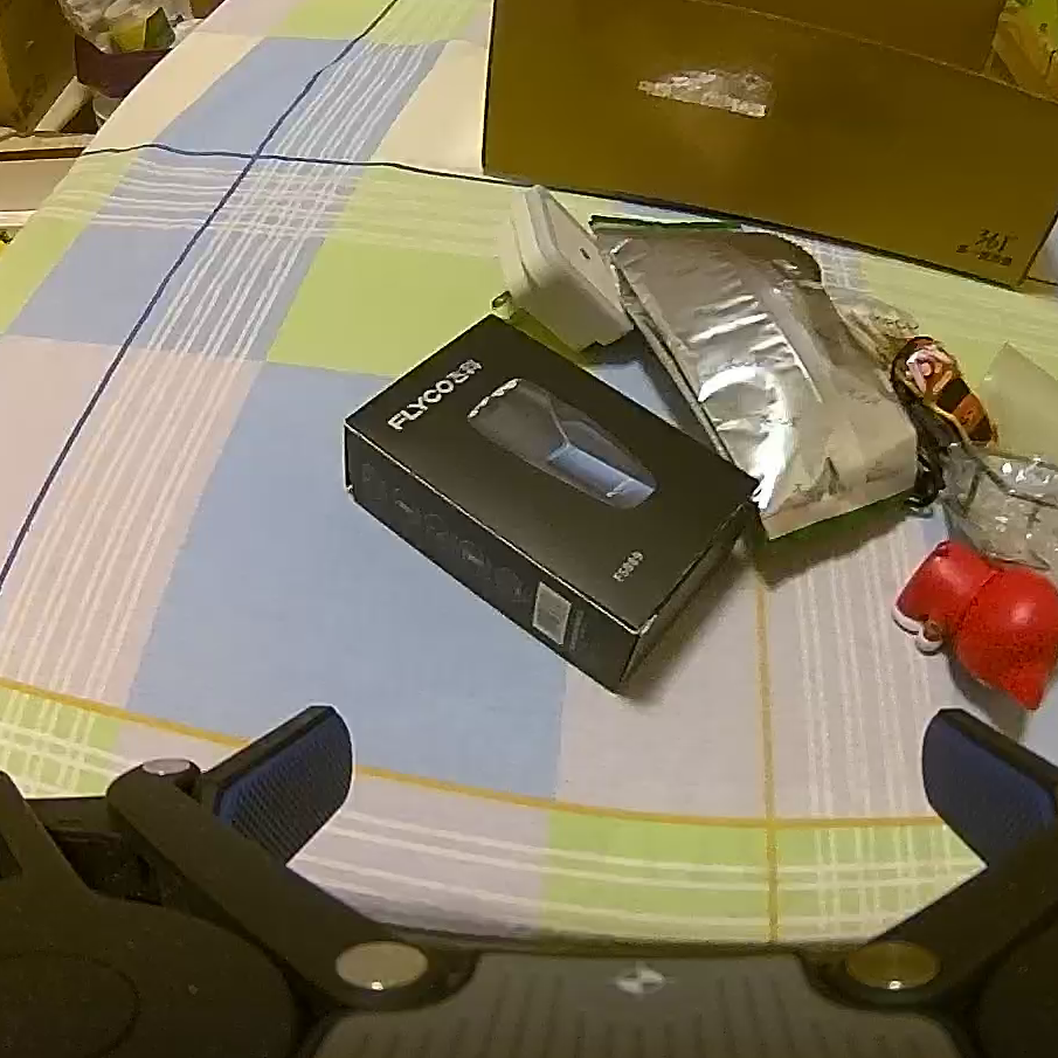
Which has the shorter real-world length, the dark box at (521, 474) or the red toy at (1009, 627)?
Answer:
The red toy
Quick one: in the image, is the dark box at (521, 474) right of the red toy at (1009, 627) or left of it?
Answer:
Left
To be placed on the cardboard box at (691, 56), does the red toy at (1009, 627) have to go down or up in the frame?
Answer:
Up
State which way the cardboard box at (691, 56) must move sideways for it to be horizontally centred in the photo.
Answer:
Left
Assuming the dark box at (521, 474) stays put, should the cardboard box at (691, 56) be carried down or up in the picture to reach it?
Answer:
Down
